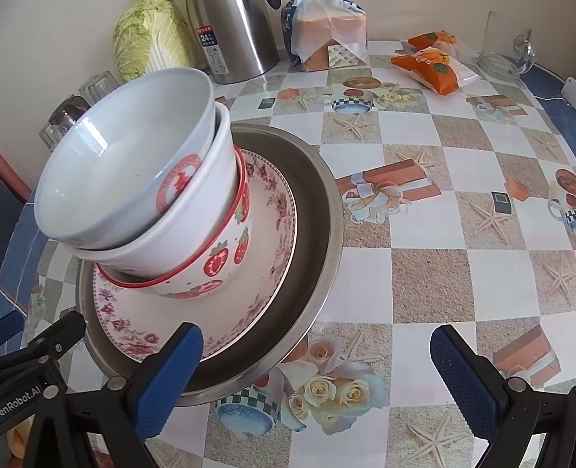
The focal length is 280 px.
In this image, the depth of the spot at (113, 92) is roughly 13 centimeters.
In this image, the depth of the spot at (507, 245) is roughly 18 centimeters.
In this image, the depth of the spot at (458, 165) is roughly 23 centimeters.
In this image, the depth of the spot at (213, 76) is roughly 42 centimeters.
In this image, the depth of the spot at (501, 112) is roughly 26 centimeters.
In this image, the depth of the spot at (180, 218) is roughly 11 centimeters.
